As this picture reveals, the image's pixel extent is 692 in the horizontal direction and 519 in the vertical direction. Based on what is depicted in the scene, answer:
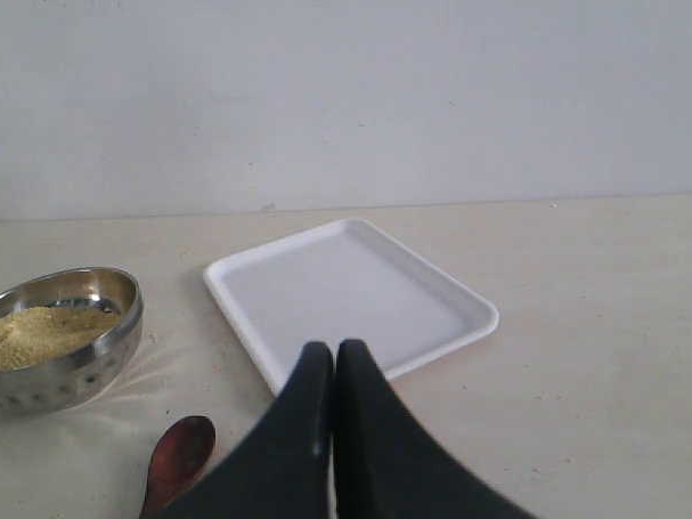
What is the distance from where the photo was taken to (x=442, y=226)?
2.091 ft

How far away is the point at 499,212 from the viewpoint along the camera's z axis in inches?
25.61

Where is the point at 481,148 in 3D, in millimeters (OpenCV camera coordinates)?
(155, -126, 639)

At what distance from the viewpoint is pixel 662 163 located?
2.030 feet

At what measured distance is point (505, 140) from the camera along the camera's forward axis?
0.63m

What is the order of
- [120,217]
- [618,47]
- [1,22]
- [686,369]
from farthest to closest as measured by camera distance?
[120,217] > [1,22] > [618,47] > [686,369]

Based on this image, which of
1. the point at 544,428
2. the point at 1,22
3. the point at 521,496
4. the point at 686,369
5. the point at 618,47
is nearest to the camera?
the point at 521,496

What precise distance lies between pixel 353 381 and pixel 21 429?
0.42m

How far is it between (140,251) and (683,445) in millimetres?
556

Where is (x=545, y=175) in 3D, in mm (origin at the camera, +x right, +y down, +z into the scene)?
(228, -97, 645)

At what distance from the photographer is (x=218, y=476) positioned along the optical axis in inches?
2.78

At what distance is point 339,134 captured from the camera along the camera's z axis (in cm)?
65.4

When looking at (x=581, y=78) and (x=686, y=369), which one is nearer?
(x=686, y=369)

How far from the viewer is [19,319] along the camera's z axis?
1.510 ft

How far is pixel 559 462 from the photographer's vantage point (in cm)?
35.1

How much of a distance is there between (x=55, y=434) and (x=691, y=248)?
1.875 ft

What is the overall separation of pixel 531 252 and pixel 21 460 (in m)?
0.47

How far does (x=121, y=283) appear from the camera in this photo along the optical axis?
18.81 inches

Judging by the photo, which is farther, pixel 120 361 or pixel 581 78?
pixel 581 78

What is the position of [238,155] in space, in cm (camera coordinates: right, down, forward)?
(-13.3, -12.9, 68.9)

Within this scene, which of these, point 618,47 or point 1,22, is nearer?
point 618,47

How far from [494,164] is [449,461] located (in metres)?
0.61

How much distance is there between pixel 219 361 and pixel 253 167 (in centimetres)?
30.2
